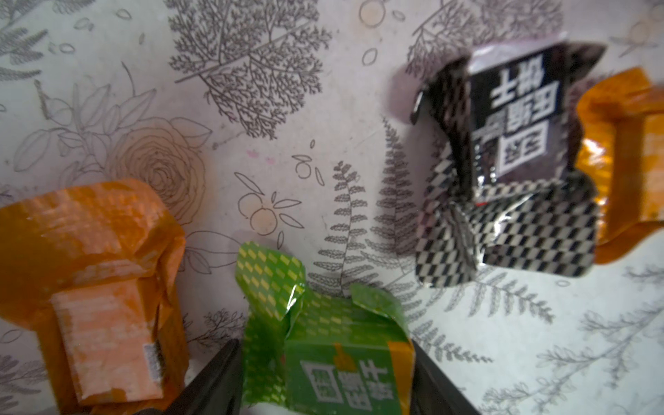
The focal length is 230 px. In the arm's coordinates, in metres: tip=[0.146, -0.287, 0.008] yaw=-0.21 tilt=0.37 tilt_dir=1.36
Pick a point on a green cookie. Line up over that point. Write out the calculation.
Green cookie: at (333, 323)
Spot straight below the gripper: (323, 347)
Gap right in the image ≈ 0.003 m
Gap up in the image ≈ 0.018 m
Image right, in the arm's axes = (cos(yaw), sin(yaw)) = (cos(-0.21), sin(-0.21)) = (0.978, -0.208)
Image up, in the arm's axes = (-sin(yaw), cos(yaw)) = (0.208, 0.978)
Move = gap right × image right + gap up × image up = 0.003 × (0.978, -0.208) + 0.018 × (0.208, 0.978) = (0.007, 0.017) m
New position = tip + move = (0.146, -0.287) + (0.007, 0.017) = (0.153, -0.270) m
Length of the move = √(0.007² + 0.017²) = 0.018 m
Lined up before the move (within 0.02 m)? 0.018 < 0.02, so yes
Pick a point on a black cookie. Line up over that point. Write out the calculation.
Black cookie: at (510, 161)
Spot straight below the gripper: (323, 347)
Gap right in the image ≈ 0.057 m
Gap up in the image ≈ 0.068 m
Image right, in the arm's axes = (cos(yaw), sin(yaw)) = (cos(-0.21), sin(-0.21)) = (0.978, -0.208)
Image up, in the arm's axes = (-sin(yaw), cos(yaw)) = (0.208, 0.978)
Move = gap right × image right + gap up × image up = 0.057 × (0.978, -0.208) + 0.068 × (0.208, 0.978) = (0.070, 0.055) m
New position = tip + move = (0.146, -0.287) + (0.070, 0.055) = (0.216, -0.232) m
Length of the move = √(0.070² + 0.055²) = 0.089 m
Lined up before the move (within 0.02 m)? 0.089 ≥ 0.02, so no
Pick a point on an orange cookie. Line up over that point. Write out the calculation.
Orange cookie: at (89, 287)
Spot straight below the gripper: (323, 347)
Gap right in the image ≈ -0.077 m
Gap up in the image ≈ 0.031 m
Image right, in the arm's axes = (cos(yaw), sin(yaw)) = (cos(-0.21), sin(-0.21)) = (0.978, -0.208)
Image up, in the arm's axes = (-sin(yaw), cos(yaw)) = (0.208, 0.978)
Move = gap right × image right + gap up × image up = -0.077 × (0.978, -0.208) + 0.031 × (0.208, 0.978) = (-0.069, 0.046) m
New position = tip + move = (0.146, -0.287) + (-0.069, 0.046) = (0.077, -0.241) m
Length of the move = √((-0.069)² + 0.046²) = 0.083 m
Lined up before the move (within 0.02 m)? 0.083 ≥ 0.02, so no
